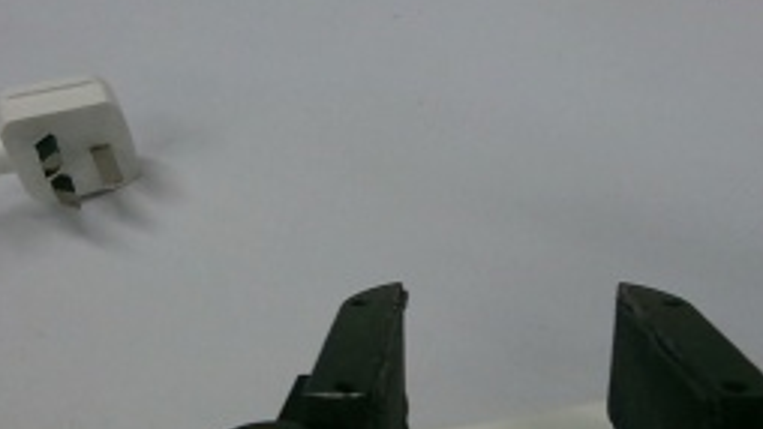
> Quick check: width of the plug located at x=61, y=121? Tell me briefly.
Approximately 1.4 inches.
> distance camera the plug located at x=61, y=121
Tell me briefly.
Close to 7.9 inches.
